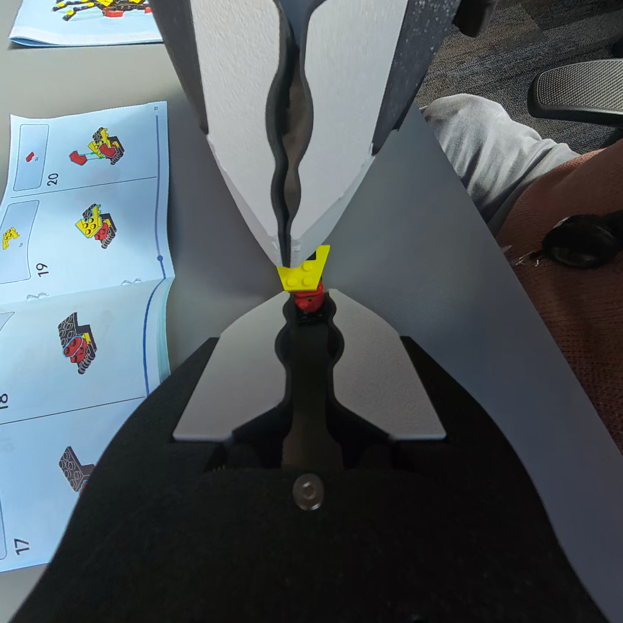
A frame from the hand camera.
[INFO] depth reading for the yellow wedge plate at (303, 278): 5.4 in
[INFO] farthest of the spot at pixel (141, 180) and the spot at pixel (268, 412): The spot at pixel (141, 180)
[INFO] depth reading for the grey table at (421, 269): 6.0 in
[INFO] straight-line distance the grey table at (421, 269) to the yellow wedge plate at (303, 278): 2.8 in
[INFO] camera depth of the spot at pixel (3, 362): 4.9 in
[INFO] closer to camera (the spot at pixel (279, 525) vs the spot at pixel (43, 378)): The spot at pixel (279, 525)
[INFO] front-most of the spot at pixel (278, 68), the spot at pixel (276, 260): The spot at pixel (278, 68)
